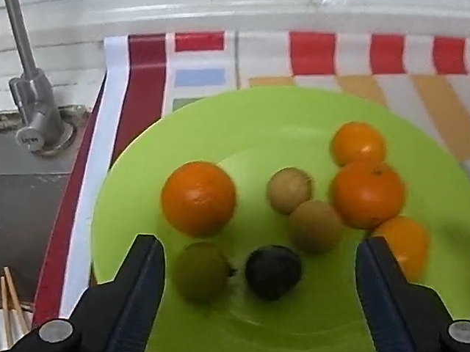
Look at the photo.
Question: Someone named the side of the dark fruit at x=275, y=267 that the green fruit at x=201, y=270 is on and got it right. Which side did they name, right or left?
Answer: left

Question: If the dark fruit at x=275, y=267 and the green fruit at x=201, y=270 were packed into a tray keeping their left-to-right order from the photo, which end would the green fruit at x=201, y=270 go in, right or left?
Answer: left

